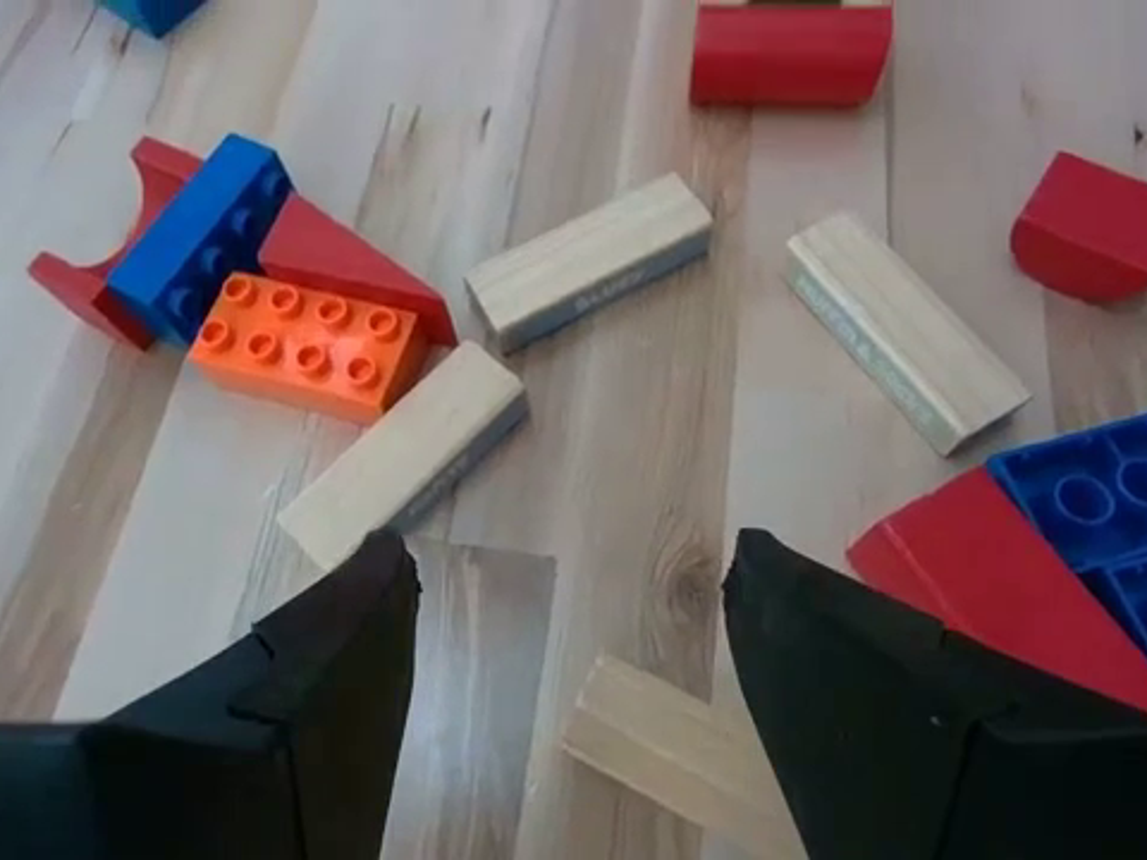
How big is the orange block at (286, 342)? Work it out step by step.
Actual size ≈ 6.6 cm
Edges: (206, 322), (417, 375)
Size in pixels = √((417 − 206)² + (375 − 322)²) = 218 px
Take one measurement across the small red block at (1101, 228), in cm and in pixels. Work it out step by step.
Actual size ≈ 3.5 cm
Edges: (1076, 296), (1122, 175)
Size in pixels = √((1122 − 1076)² + (296 − 175)²) = 129 px
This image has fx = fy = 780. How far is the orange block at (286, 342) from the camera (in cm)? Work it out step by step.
Distance from the camera = focal length × actual size ÷ size in pixels = 780 × 6.6 ÷ 218 = 23.6 cm
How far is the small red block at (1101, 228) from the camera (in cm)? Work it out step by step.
Distance from the camera = focal length × actual size ÷ size in pixels = 780 × 3.5 ÷ 129 = 21.2 cm
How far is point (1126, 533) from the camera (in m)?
0.182
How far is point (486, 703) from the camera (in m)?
0.202
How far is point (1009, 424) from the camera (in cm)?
21.5
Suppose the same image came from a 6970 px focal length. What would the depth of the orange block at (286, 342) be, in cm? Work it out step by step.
Distance from the camera = focal length × actual size ÷ size in pixels = 6970 × 6.6 ÷ 218 = 211.0 cm
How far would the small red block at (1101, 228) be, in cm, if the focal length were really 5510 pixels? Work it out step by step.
Distance from the camera = focal length × actual size ÷ size in pixels = 5510 × 3.5 ÷ 129 = 149.5 cm
